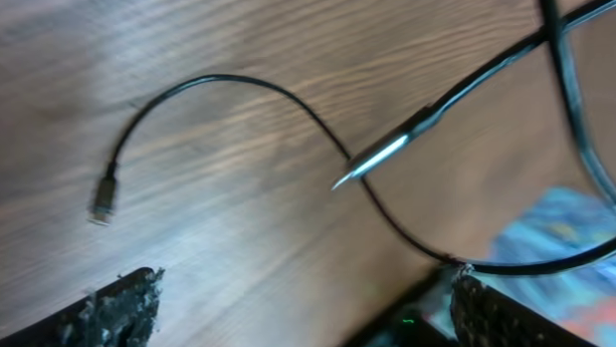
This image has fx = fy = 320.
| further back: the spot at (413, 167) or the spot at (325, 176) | The spot at (413, 167). |
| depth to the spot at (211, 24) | 24.0cm. |
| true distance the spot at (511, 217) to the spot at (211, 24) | 68.0cm. |
